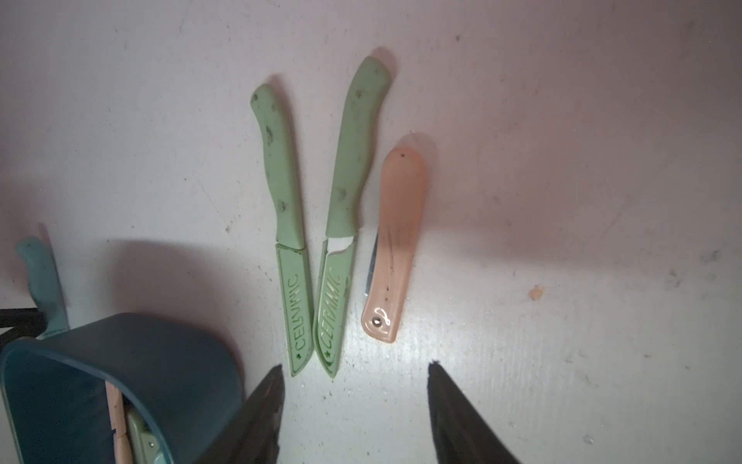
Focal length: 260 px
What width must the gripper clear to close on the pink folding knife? About 2.2 cm
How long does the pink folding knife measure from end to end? About 10.3 cm
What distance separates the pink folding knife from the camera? About 14.0 cm
